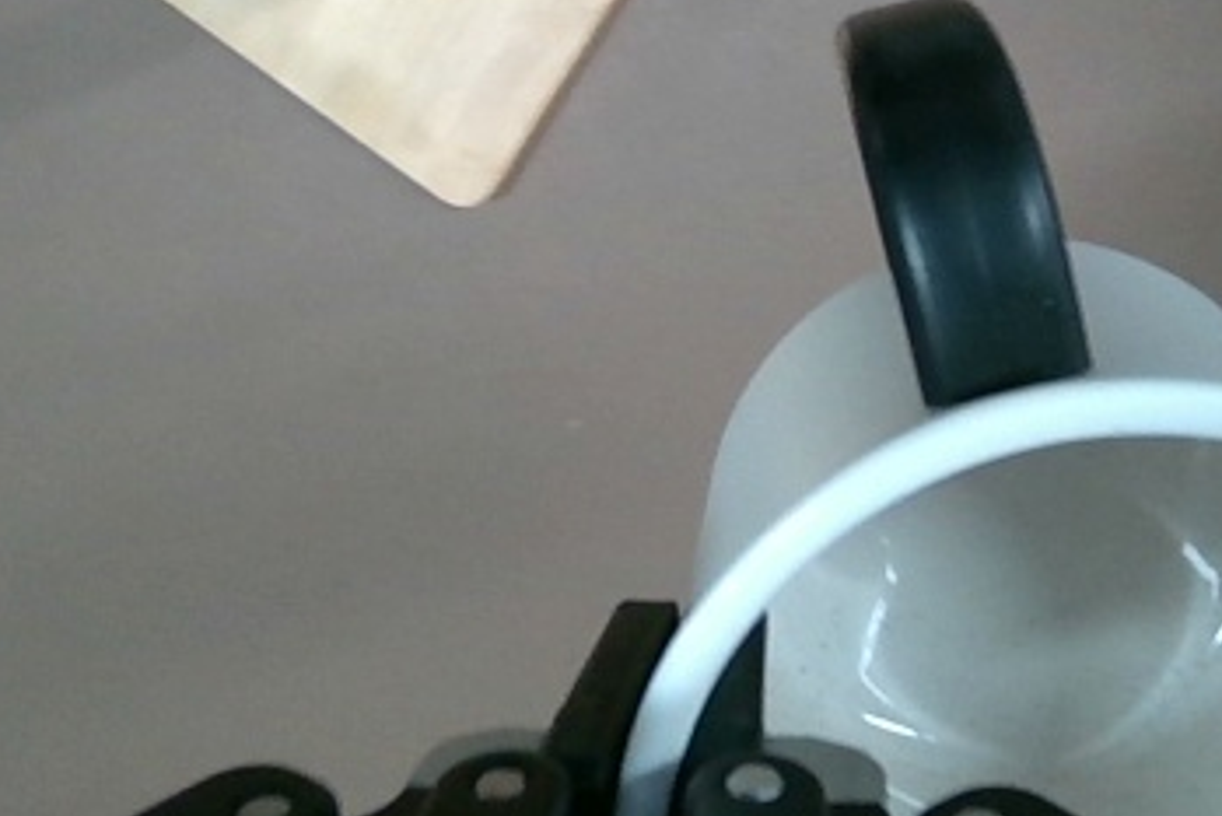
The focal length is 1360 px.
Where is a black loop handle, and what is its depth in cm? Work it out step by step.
Position in the image: (947, 138)
Endpoints: (913, 0), (1010, 387)
Size in pixels = √((1010 - 913)² + (387 - 0)²) = 399 px
Actual size ≈ 3.5 cm
Depth = focal length × actual size / size in pixels = 1360 × 3.5 / 399 = 11.9 cm
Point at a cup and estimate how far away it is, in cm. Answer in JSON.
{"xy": [1066, 548], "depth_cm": 19.3}
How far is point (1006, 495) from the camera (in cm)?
19.3
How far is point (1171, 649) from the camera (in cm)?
19.2
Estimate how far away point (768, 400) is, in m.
0.153
